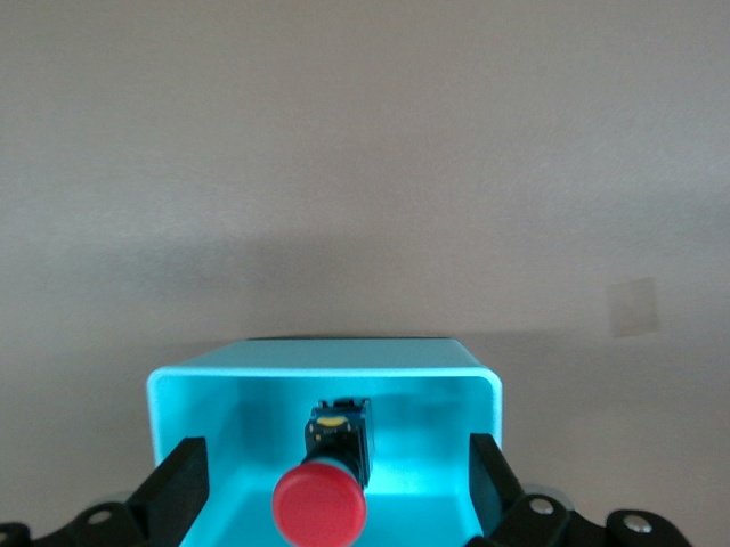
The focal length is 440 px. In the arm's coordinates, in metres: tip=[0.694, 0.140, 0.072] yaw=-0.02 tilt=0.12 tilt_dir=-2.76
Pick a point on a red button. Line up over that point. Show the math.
Red button: at (321, 504)
Where the gripper would land: (365, 371)
Error right in the picture ≈ -0.008 m
Error up in the picture ≈ -0.026 m
Picture right, in the arm's axes = (cos(yaw), sin(yaw)) = (cos(-0.02), sin(-0.02)) = (1.000, -0.020)
Picture up, in the arm's axes = (-sin(yaw), cos(yaw)) = (0.020, 1.000)
Move = error right × picture right + error up × picture up = -0.008 × (1.000, -0.020) + (-0.026) × (0.020, 1.000) = (-0.009, -0.026) m
Goal = tip + move = (0.694, 0.140) + (-0.009, -0.026) = (0.685, 0.114) m
Length of the move = √((-0.009)² + (-0.026)²) = 0.028 m
Lined up already (within 0.02 m)? 0.028 ≥ 0.02, so no
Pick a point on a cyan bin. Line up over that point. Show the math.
Cyan bin: at (325, 357)
Where the gripper would land: (365, 371)
Error right in the picture ≈ -0.011 m
Error up in the picture ≈ 0.023 m
Picture right, in the arm's axes = (cos(yaw), sin(yaw)) = (cos(-0.02), sin(-0.02)) = (1.000, -0.020)
Picture up, in the arm's axes = (-sin(yaw), cos(yaw)) = (0.020, 1.000)
Move = error right × picture right + error up × picture up = -0.011 × (1.000, -0.020) + 0.023 × (0.020, 1.000) = (-0.011, 0.023) m
Goal = tip + move = (0.694, 0.140) + (-0.011, 0.023) = (0.683, 0.163) m
Length of the move = √((-0.011)² + 0.023²) = 0.025 m
Lined up already (within 0.02 m)? 0.025 ≥ 0.02, so no
